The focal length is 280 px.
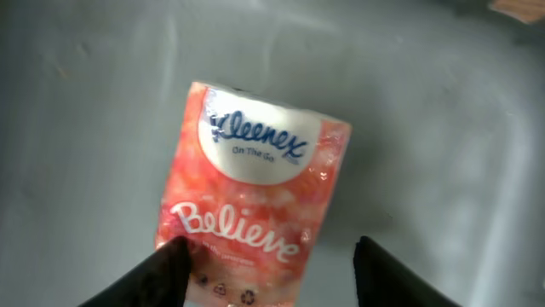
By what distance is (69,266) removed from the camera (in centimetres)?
12.7

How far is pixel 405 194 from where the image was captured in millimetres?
134

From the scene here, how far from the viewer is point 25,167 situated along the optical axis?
4.80 inches

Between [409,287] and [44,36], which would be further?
[44,36]

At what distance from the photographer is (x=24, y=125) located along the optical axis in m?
0.12

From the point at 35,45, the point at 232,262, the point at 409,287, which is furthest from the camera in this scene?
the point at 35,45

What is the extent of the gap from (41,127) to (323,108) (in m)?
0.13

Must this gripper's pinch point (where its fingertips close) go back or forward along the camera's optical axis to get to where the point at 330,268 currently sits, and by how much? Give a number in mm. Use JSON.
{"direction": "forward", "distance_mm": 38}

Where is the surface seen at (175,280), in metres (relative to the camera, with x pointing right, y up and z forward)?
(-0.027, -0.036, 0.077)

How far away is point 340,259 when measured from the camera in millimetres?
134

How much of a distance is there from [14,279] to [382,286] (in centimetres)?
15.6

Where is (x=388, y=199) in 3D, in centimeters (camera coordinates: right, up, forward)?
(5.6, -2.2, 13.5)

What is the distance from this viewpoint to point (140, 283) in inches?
2.52

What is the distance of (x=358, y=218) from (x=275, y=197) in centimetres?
6.3

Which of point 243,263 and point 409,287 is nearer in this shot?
point 409,287

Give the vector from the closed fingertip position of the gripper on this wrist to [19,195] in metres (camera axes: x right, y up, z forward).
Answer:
(-0.113, 0.015, 0.027)

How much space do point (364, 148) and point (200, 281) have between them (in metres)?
0.09

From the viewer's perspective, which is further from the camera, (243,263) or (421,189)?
(421,189)

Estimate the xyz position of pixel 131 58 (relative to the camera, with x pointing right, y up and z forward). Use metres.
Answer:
(-0.065, 0.044, 0.126)

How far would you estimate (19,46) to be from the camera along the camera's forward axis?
0.387ft

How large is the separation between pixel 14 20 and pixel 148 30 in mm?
54

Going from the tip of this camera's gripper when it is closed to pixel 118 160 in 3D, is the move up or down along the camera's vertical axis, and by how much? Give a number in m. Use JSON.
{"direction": "up", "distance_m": 0.031}

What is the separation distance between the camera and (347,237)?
0.13 m

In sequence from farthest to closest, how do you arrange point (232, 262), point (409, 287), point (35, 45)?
1. point (35, 45)
2. point (232, 262)
3. point (409, 287)

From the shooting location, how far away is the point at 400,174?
0.440 ft

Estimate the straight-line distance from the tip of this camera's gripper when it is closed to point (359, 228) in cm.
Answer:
5.8
